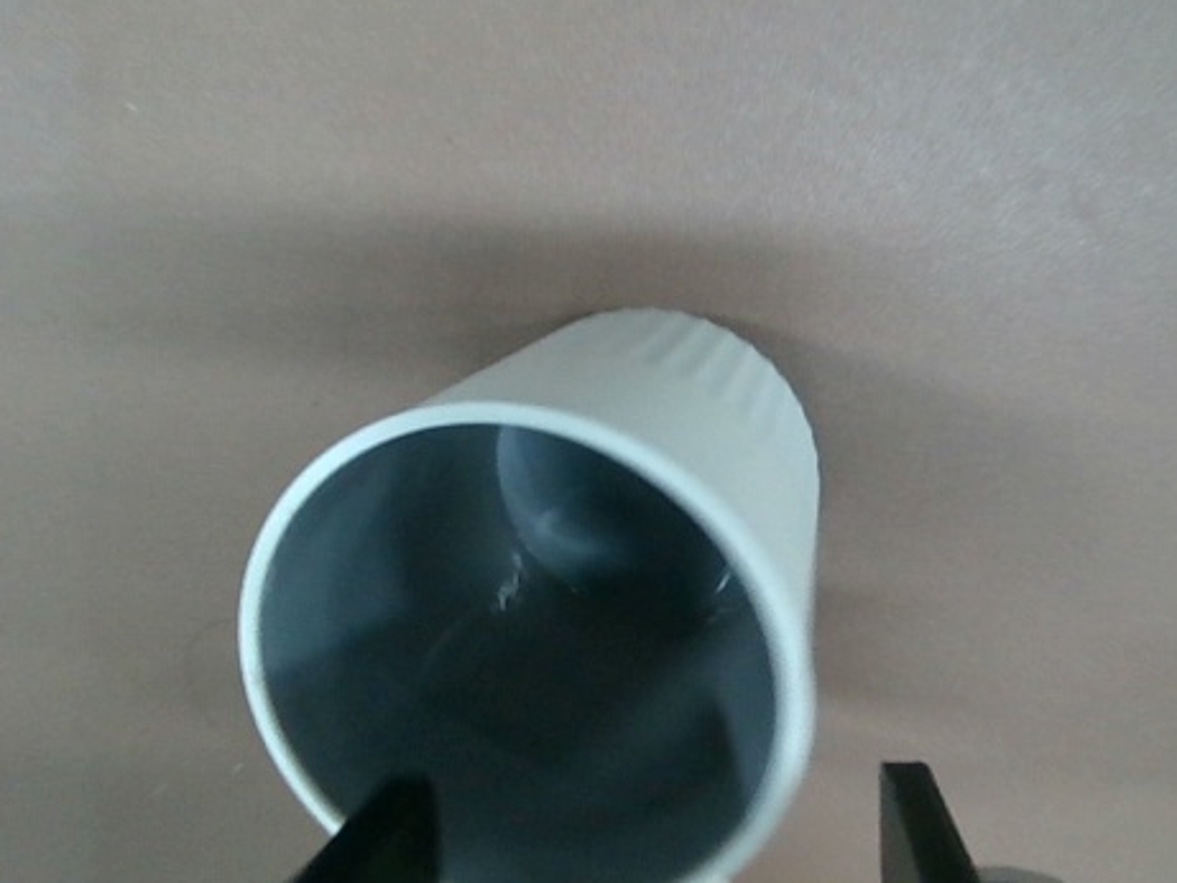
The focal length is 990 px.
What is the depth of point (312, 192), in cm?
22.0
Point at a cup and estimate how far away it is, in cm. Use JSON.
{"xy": [529, 595], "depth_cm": 22.2}
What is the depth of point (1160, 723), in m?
0.241
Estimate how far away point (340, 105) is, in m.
0.215
